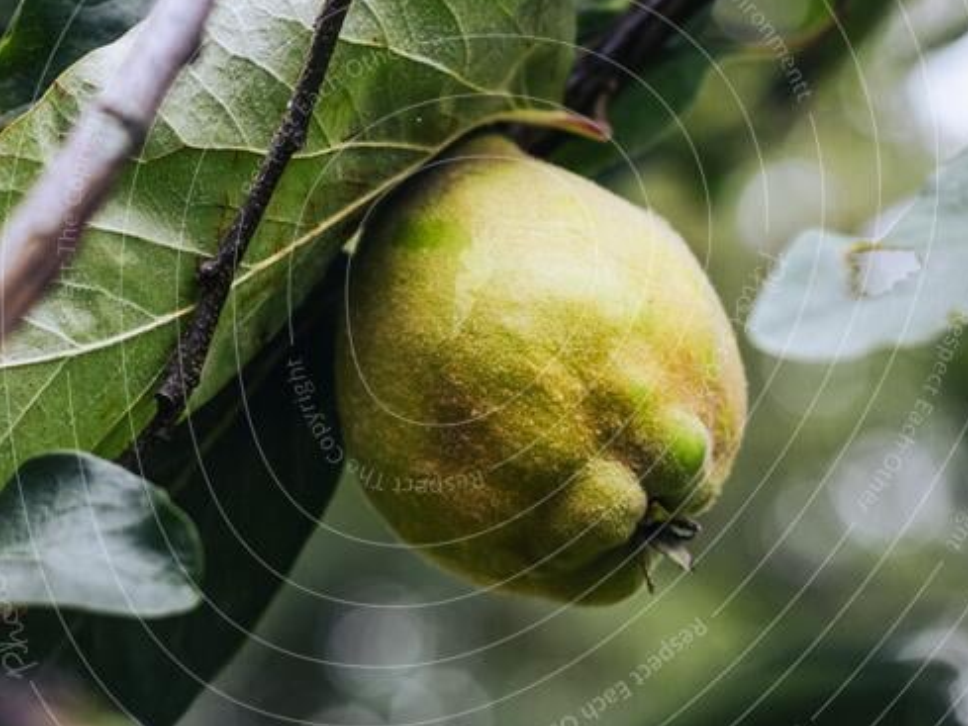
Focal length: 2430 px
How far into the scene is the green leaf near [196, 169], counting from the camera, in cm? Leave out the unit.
38
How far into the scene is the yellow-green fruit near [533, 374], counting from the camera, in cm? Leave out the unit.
38
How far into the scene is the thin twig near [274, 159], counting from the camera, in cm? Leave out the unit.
38
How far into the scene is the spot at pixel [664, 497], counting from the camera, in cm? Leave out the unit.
39
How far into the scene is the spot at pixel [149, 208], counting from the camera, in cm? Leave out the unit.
38
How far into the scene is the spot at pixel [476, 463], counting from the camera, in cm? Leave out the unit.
38
